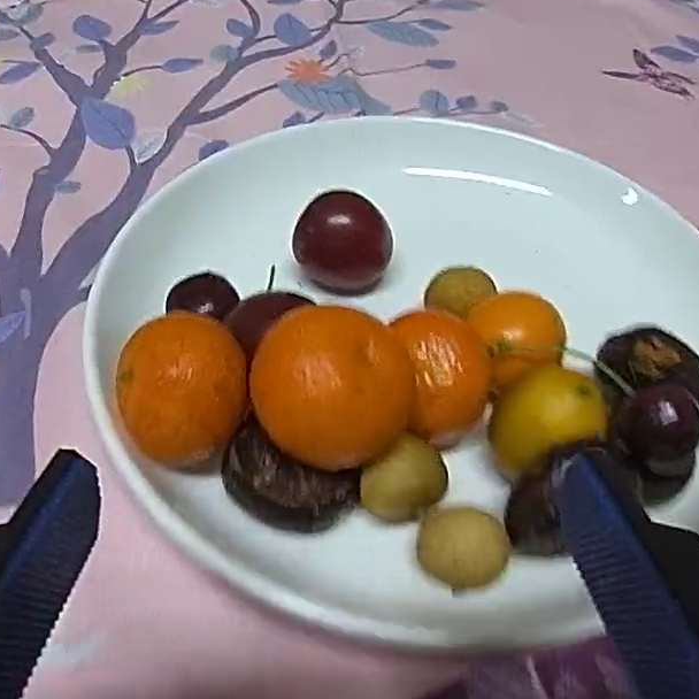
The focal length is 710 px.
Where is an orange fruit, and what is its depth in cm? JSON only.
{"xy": [181, 375], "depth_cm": 19.1}
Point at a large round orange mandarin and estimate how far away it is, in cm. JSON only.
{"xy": [328, 375], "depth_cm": 18.1}
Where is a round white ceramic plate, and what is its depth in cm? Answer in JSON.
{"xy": [558, 224], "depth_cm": 31.8}
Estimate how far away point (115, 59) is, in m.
0.424
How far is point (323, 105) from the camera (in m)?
0.398
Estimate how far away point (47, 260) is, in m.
0.299
